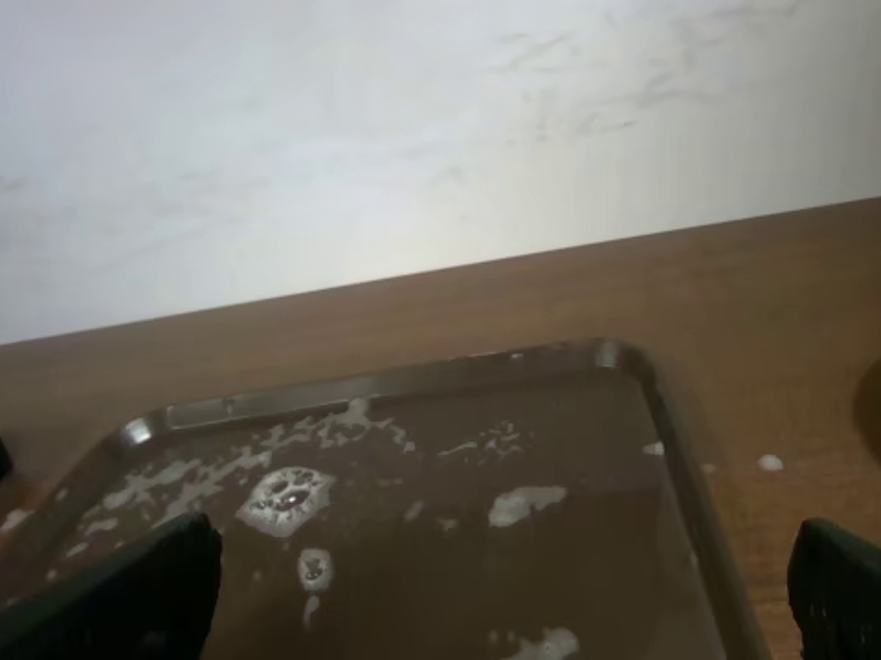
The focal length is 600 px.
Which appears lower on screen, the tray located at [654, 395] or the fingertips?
the fingertips
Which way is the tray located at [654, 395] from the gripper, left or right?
right
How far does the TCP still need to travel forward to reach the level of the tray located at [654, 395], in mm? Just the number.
254
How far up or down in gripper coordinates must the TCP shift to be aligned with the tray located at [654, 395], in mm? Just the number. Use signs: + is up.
-124
